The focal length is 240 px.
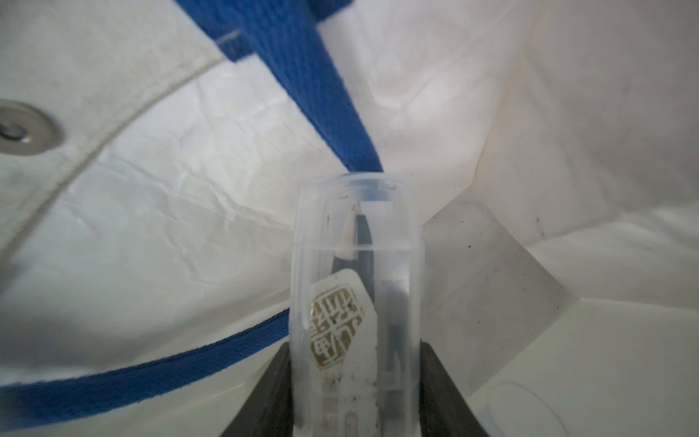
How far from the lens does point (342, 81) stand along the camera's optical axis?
71mm

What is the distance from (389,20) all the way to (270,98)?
0.041m

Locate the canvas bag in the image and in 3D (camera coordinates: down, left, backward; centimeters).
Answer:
(151, 227), at (0.4, 8.0, -9.6)

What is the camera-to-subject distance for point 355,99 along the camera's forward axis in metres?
0.084

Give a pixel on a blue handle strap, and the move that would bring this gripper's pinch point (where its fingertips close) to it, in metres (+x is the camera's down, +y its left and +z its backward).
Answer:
(310, 87), offset (-0.084, 0.013, 0.026)

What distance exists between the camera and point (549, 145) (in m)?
0.086

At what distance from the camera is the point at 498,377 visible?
188 mm

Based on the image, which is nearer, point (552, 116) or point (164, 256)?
point (552, 116)

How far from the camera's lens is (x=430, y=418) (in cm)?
6.0

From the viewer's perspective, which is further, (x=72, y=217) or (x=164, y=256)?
(x=164, y=256)

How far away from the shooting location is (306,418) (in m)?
0.066

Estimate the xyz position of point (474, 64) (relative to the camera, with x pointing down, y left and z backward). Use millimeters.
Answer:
(-46, -38, -79)

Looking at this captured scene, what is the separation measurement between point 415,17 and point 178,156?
8.7 cm

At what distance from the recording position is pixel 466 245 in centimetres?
22.2

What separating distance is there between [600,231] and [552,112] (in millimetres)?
41

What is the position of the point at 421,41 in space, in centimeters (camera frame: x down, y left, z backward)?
(-4.6, -1.9, -6.9)

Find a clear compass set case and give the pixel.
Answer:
[355, 288]

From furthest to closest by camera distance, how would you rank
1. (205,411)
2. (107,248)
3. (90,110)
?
(205,411) > (107,248) > (90,110)

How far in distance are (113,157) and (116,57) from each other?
0.032 metres

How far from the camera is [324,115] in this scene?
7.8 cm
